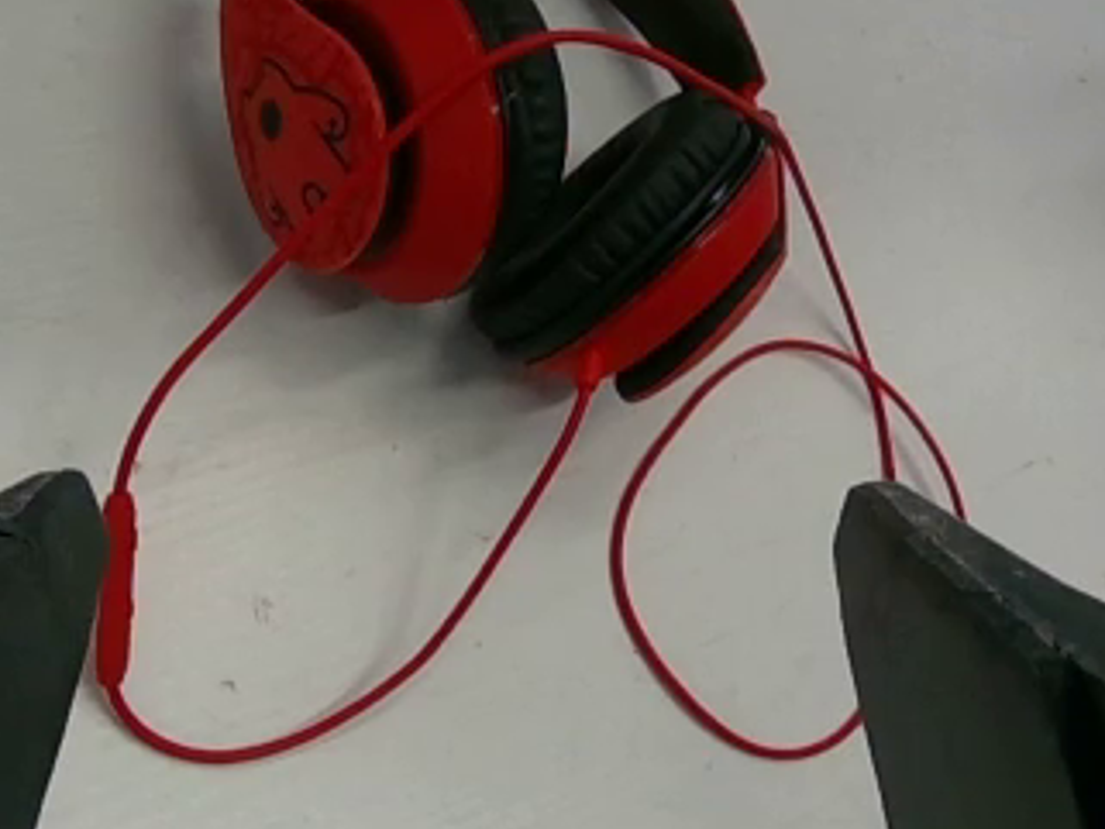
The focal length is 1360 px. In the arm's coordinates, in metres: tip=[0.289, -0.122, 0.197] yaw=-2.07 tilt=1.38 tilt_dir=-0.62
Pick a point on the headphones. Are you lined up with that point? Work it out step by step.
Headphones: pixel (349, 122)
Where the gripper would land if lowered vertically: (51, 753)
Error right in the image: about 0.028 m
Error up in the image: about 0.130 m
Image right, in the arm's axes = (cos(yaw), sin(yaw)) = (cos(-2.07), sin(-2.07)) = (-0.479, -0.878)
Image up, in the arm's axes = (-sin(yaw), cos(yaw)) = (0.878, -0.479)
Move = error right * image right + error up * image up = 0.028 * (-0.479, -0.878) + 0.130 * (0.878, -0.479) = (0.101, -0.087) m
Target = tip + move = (0.289, -0.122) + (0.101, -0.087) = (0.390, -0.209) m
Distance to move = sqrt(0.101^2 + (-0.087)^2) = 0.133 m
Lined up (within 0.02 m)? 0.133 >= 0.02, so no
